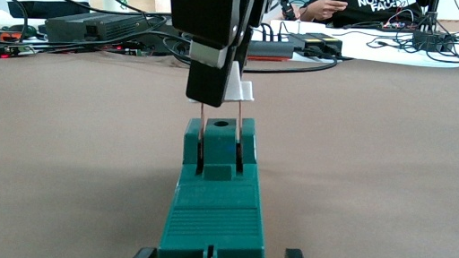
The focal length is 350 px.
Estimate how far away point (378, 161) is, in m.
0.277
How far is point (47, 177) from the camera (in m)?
0.241
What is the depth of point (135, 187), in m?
0.233
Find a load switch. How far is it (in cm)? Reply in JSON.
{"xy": [212, 227], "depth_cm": 15.0}
